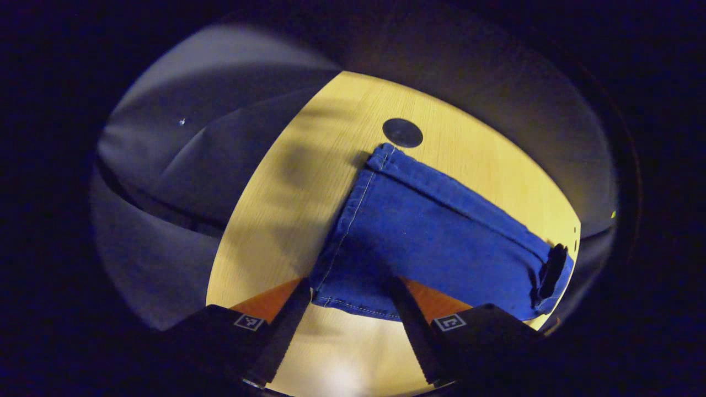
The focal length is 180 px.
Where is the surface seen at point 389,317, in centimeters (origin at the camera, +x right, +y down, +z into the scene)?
(3.8, 13.5, 14.1)

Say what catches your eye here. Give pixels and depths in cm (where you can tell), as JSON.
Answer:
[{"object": "black round disc", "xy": [402, 132]}, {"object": "wooden table", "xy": [276, 220]}, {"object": "cuffs", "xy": [353, 275], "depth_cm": 15.5}, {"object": "blue jeans", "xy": [436, 237]}]

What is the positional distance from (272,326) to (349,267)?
10.5 cm

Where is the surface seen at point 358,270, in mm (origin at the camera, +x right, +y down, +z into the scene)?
(6, 75, 157)

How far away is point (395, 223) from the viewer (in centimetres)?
17.3

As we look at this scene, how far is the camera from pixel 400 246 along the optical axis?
166 millimetres

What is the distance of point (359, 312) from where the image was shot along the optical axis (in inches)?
5.65

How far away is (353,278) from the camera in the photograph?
0.15m

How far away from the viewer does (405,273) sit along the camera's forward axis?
15.7 centimetres

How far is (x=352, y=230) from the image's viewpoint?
0.555 feet

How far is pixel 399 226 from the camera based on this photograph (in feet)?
0.56

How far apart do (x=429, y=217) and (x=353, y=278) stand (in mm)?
107

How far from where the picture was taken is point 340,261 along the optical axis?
159 mm
